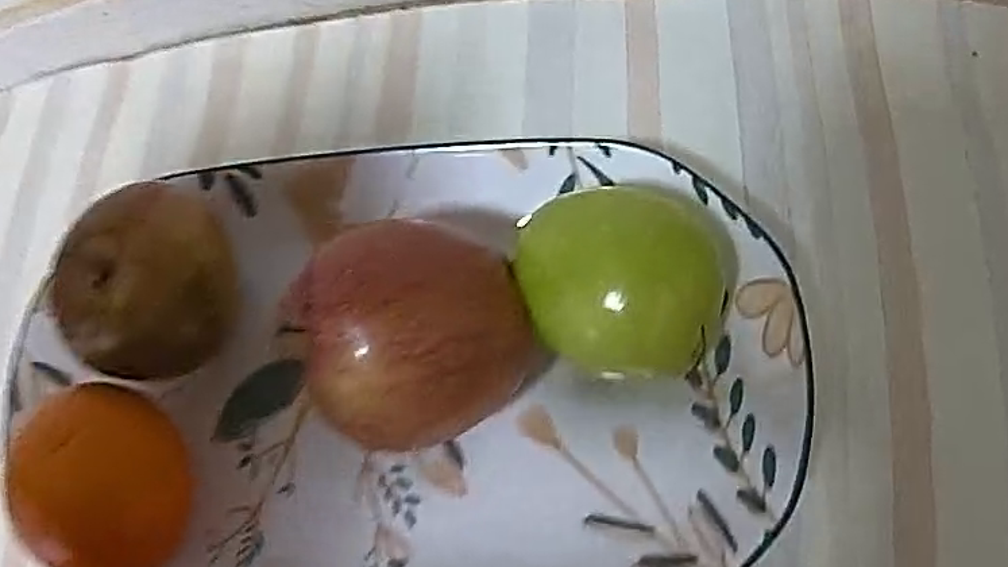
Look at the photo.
Question: Poking the green apple near (622, 277) so it drifts away from the red apple near (413, 331): left or right side, as the camera sees it?
Answer: left

Question: Would the orange near (100, 482) have to move leftward in the picture to reach its centre?
Answer: no

Question: If the red apple near (413, 331) and the green apple near (622, 277) swapped places, which one would move leftward in the picture, the green apple near (622, 277) or the red apple near (413, 331)?
Answer: the green apple

